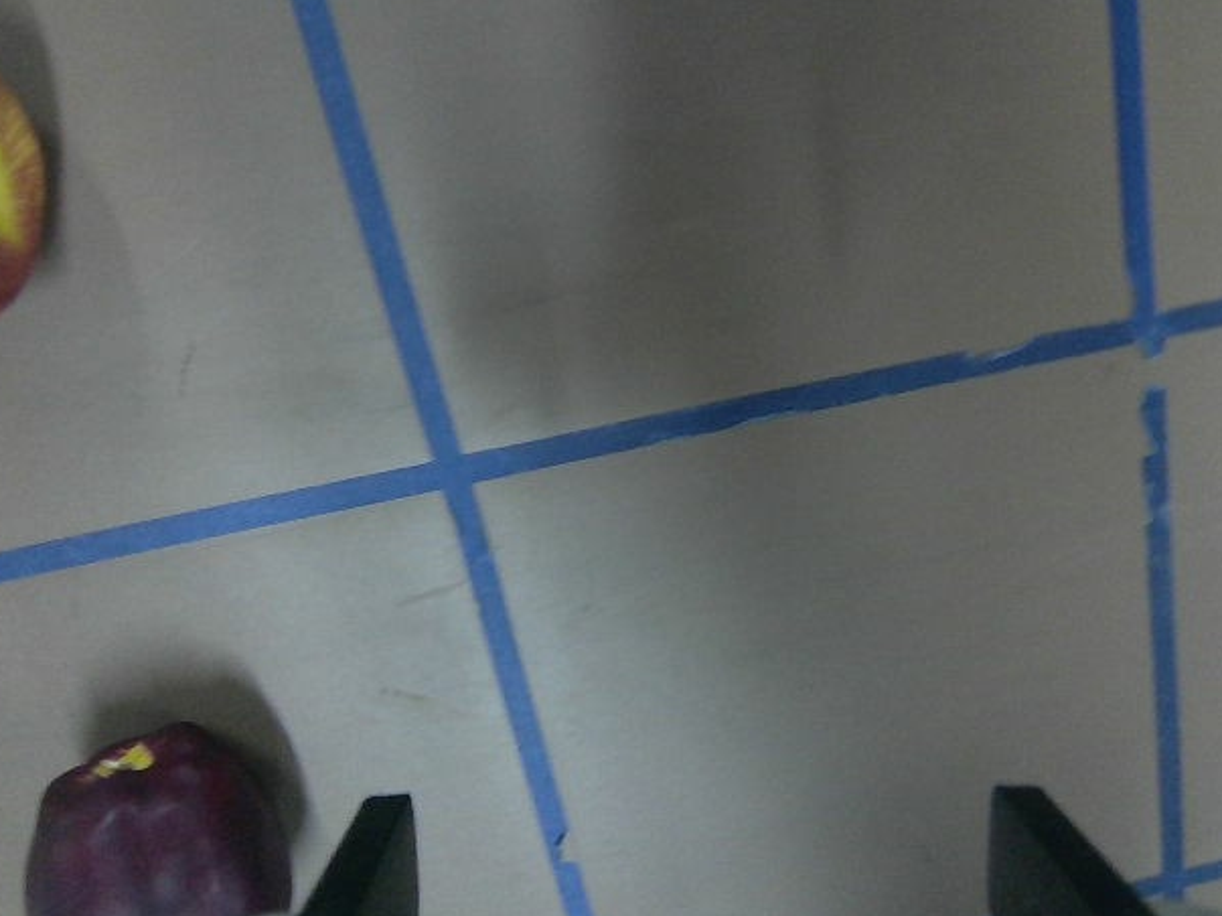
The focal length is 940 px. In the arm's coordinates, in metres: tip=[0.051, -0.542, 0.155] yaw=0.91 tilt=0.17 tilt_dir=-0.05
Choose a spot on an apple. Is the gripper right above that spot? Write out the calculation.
Apple: pixel (7, 175)
Where the gripper would land: (615, 526)
Error right in the picture ≈ -0.159 m
Error up in the picture ≈ 0.115 m
Picture right, in the arm's axes = (cos(yaw), sin(yaw)) = (cos(0.91), sin(0.91)) = (0.614, 0.790)
Picture up, in the arm's axes = (-sin(yaw), cos(yaw)) = (-0.790, 0.614)
Move = error right * picture right + error up * picture up = -0.159 * (0.614, 0.790) + 0.115 * (-0.790, 0.614) = (-0.188, -0.055) m
New position = tip + move = (0.051, -0.542) + (-0.188, -0.055) = (-0.137, -0.597) m
Distance to move = sqrt((-0.188)^2 + (-0.055)^2) = 0.196 m
Lined up (within 0.02 m)? 0.196 >= 0.02, so no
